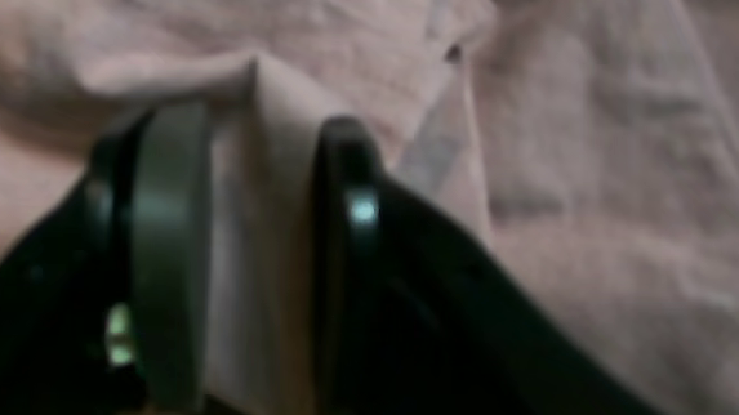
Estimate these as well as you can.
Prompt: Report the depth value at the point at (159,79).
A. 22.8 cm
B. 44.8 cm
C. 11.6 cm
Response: C

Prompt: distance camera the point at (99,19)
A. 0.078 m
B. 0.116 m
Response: B

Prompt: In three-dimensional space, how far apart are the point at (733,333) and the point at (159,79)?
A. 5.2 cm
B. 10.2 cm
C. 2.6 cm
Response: B

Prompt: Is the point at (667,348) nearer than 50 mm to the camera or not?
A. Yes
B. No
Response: B

